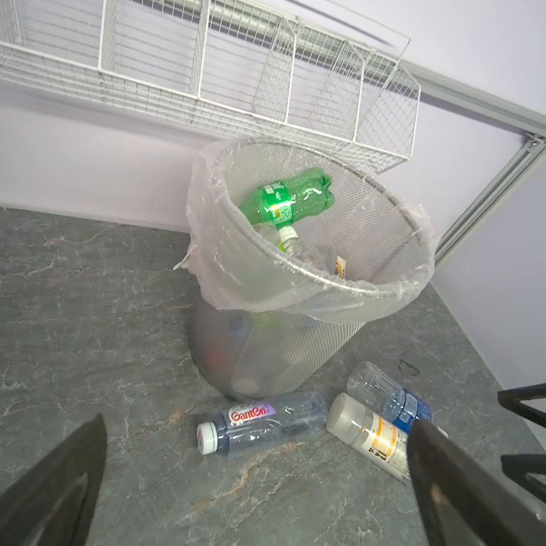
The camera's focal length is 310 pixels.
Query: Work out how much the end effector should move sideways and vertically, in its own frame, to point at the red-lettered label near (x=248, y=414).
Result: In gripper coordinates, pointing the fingers straight at the red-lettered label near (x=248, y=414) calls for a shift of 4 millimeters right and 256 millimeters down.
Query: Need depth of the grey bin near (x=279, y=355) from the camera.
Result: About 375 millimeters from the camera.
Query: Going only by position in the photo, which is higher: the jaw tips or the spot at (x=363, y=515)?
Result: The jaw tips are higher in the photo.
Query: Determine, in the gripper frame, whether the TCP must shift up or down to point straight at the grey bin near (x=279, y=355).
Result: In gripper coordinates, the vertical direction toward the grey bin near (x=279, y=355) is down.
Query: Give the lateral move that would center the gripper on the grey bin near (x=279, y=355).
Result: 40 millimeters right to line up with the grey bin near (x=279, y=355).
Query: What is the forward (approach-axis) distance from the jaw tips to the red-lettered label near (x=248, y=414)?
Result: 218 millimeters more.
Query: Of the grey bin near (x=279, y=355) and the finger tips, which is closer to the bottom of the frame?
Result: The finger tips are closer to the bottom edge than the grey bin near (x=279, y=355).
